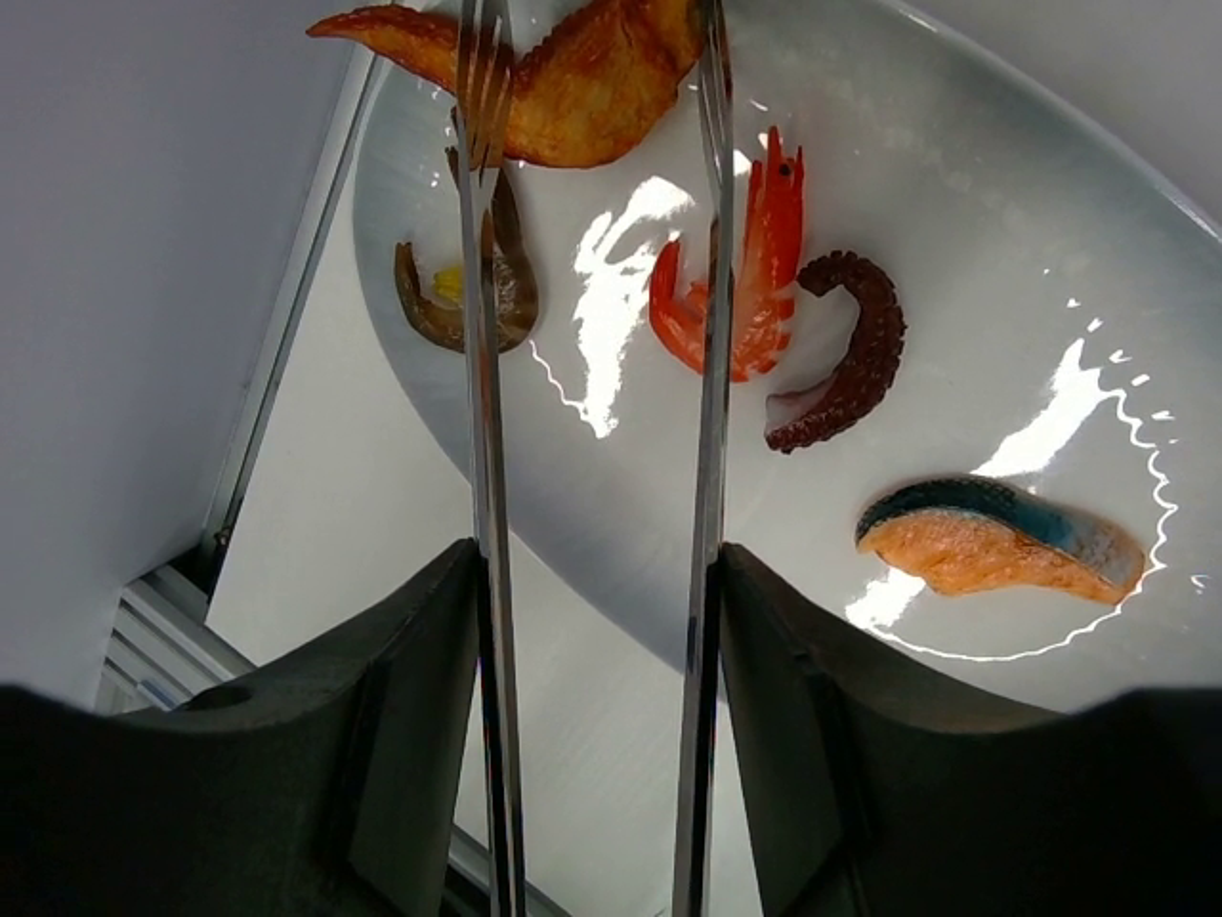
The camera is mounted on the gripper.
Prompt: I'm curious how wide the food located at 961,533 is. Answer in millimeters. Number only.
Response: 31

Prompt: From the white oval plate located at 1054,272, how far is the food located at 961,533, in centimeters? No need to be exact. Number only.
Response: 8

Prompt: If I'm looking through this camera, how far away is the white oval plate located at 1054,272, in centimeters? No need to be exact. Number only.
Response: 19

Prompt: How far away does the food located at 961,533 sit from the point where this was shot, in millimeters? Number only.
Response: 224

